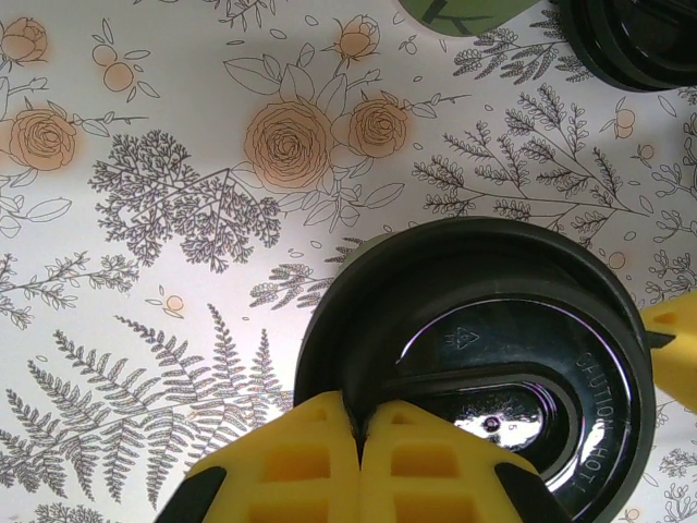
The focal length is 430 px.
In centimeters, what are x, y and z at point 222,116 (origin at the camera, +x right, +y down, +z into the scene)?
(-5.8, -6.5, 18.8)

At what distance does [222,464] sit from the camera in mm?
64

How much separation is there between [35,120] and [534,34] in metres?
0.226

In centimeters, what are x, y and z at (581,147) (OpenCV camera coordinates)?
(11.1, -5.6, 20.4)

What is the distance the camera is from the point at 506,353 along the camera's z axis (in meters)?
0.091

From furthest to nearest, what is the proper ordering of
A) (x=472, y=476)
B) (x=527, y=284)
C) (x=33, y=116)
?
(x=33, y=116), (x=527, y=284), (x=472, y=476)

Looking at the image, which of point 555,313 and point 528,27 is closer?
point 555,313

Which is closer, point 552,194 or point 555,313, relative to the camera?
point 555,313

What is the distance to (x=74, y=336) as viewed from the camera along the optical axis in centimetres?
19.9

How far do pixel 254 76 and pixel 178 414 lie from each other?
0.541 ft

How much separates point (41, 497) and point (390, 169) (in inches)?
9.32

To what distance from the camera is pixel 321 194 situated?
198 millimetres

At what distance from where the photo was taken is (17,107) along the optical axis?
18.1 centimetres

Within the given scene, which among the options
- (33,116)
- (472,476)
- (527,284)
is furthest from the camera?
(33,116)

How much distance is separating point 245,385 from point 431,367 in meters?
0.145

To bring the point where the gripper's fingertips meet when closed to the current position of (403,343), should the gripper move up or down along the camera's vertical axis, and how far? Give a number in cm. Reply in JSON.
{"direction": "up", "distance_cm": 1.8}

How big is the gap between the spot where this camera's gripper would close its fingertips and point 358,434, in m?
0.013

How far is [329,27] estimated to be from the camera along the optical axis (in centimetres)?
18.6

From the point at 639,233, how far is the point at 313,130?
6.77 inches

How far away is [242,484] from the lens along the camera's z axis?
0.060 meters

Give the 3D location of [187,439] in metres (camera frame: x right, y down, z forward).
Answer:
(-0.083, 0.089, 0.212)

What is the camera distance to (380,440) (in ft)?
0.233

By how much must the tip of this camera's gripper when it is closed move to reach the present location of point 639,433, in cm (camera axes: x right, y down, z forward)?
(6.5, 0.5, 0.3)

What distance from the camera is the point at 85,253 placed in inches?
7.60

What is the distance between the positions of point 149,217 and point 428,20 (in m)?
0.146

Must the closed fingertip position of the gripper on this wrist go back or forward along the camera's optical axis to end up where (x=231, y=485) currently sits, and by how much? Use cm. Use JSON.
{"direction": "back", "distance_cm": 3.4}

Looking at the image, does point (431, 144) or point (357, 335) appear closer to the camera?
point (357, 335)
